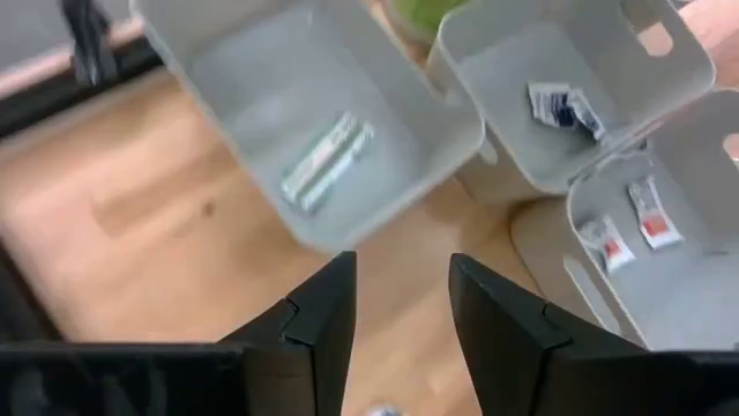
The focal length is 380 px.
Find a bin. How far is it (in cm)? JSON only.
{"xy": [283, 62], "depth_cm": 29.6}
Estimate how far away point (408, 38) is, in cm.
32.4
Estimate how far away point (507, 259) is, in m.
0.302
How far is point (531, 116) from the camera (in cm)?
33.0
